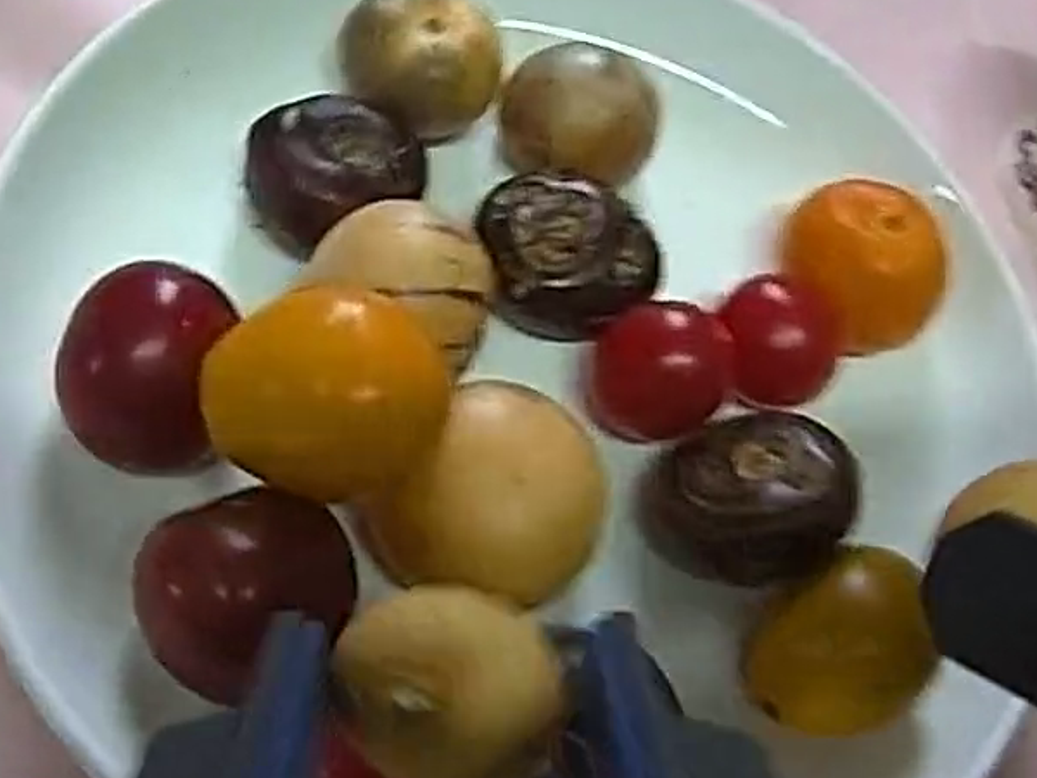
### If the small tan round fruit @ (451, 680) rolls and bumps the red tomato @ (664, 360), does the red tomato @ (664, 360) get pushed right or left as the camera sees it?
Right

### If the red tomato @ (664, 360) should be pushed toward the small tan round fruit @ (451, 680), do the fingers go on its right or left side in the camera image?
Right

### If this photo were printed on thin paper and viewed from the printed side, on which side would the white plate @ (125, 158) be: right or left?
Left

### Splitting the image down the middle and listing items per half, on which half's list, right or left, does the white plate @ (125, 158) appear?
Left

